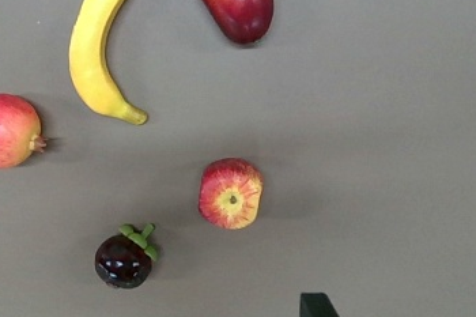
<question>After rotating the image 360 degrees, does the lookalike red fruit @ (x=3, y=123) appear to the left of the apple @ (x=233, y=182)?</question>
<answer>yes</answer>
<question>On the horizontal interval spanning the centers of the apple and the lookalike red fruit @ (x=3, y=123), which end, left or right, is the apple at?</question>
<answer>right</answer>
<question>Looking from the bottom of the picture upward, is the apple seen earlier than the lookalike red fruit @ (x=3, y=123)?</question>
<answer>yes</answer>
